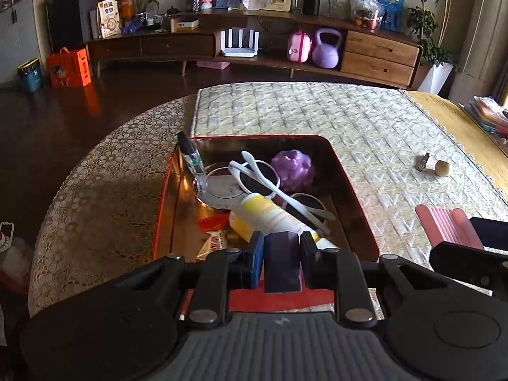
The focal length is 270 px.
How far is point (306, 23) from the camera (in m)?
1.48
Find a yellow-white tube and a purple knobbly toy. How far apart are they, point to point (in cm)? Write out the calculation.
Yellow-white tube: at (270, 216), depth ≈ 23.4 cm
Purple knobbly toy: at (293, 168), depth ≈ 28.7 cm
Gap across the image ≈ 4.9 cm
Depth gap = 28.7 - 23.4 = 5.3 cm
Distance = √(gap across the image² + depth gap²) = √(4.9² + 5.3²) = 7.2 cm
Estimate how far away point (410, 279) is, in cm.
7.6
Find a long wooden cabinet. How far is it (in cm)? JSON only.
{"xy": [380, 54], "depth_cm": 151.1}
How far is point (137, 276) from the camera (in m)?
0.07
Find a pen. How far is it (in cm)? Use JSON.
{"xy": [192, 159], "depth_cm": 27.6}
